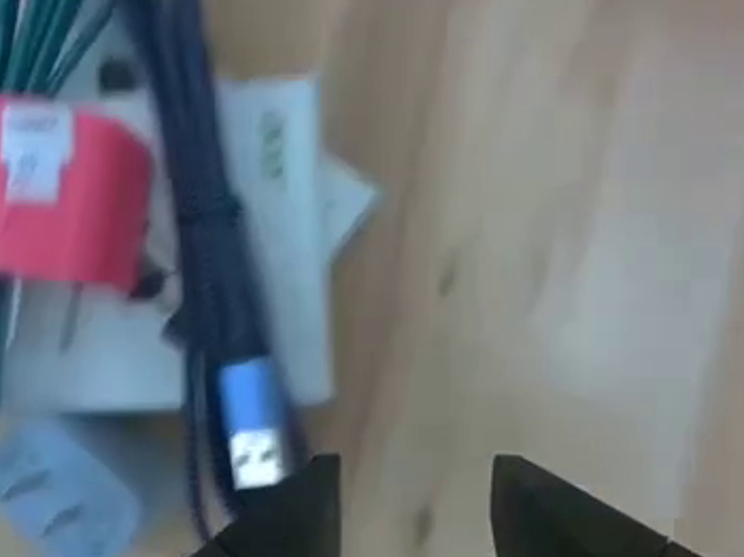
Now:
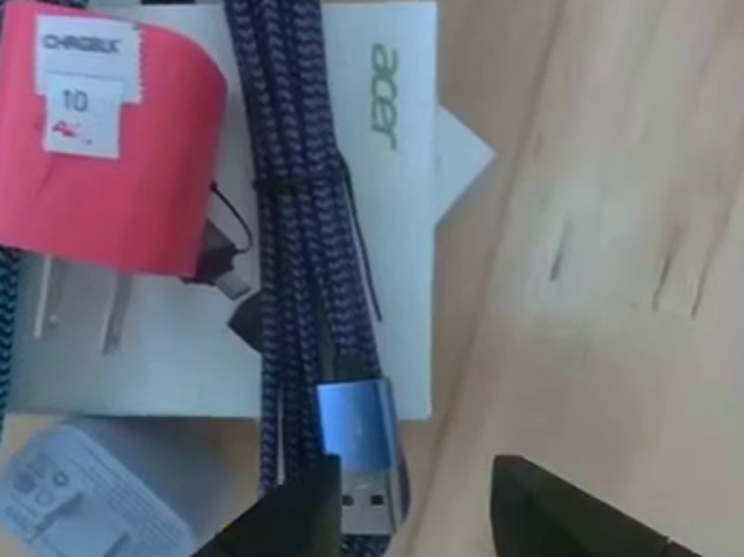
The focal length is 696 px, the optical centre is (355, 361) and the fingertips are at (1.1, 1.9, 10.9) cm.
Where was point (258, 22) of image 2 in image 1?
[170, 101]
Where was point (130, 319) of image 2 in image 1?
[80, 327]
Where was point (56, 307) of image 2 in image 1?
[23, 321]
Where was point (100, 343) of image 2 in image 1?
[56, 345]
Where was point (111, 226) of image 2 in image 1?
[56, 252]
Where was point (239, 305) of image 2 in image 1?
[169, 317]
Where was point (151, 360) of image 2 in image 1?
[102, 362]
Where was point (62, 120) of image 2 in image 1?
[18, 178]
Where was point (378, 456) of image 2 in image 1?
[270, 423]
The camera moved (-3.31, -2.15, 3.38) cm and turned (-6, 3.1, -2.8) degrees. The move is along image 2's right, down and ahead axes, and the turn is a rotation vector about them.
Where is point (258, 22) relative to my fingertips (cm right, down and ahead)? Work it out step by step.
Same point in image 1: (170, 101)
Lens distortion: small
Without the rotation = (170, 101) rotated by (6, -3.1, 2.8) degrees = (135, -1)
Disparity in x = 135 - 258 = -123 px
Pixels from centre = 135 - 355 = -220 px
Depth = (focal length * move right - pixels from centre * move ahead) / disparity = (696 * (-3.31) - (-220) * 3.38) / (-123) = (-2303.76 - (-743.6)) / (-123) = -1560.16 / (-123) = 12.7 cm
Right of the camera = (x - centre x) * depth / focal length = (258 - 355) * 12.7 / 696 = -1.8 cm
Down from the camera = (y - centre y) * depth / focal length = (22 - 361) * 12.7 / 696 = -6.2 cm
From the fingertips = (right, down, depth) - fingertips = (-1.8, -6.2, 12.7) - (1.1, 1.9, 10.9) = (-2.9, -8.1, 1.8) cm
Between the fingers? no
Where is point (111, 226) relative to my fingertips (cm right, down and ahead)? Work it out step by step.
Same point in image 1: (56, 252)
Lens distortion: small
Without the rotation = (56, 252) rotated by (6, -3.1, 2.8) degrees = (10, 156)
Disparity in x = 10 - 111 = -101 px
Pixels from centre = 10 - 355 = -345 px
Depth = (focal length * move right - pixels from centre * move ahead) / disparity = (696 * (-3.31) - (-345) * 3.38) / (-101) = (-2303.76 - (-1166.1)) / (-101) = -1137.66 / (-101) = 11.3 cm
Right of the camera = (x - centre x) * depth / focal length = (111 - 355) * 11.3 / 696 = -4.0 cm
Down from the camera = (y - centre y) * depth / focal length = (226 - 361) * 11.3 / 696 = -2.2 cm
From the fingertips = (right, down, depth) - fingertips = (-4.0, -2.2, 11.3) - (1.1, 1.9, 10.9) = (-5.1, -4.1, 0.4) cm
Between the fingers? no
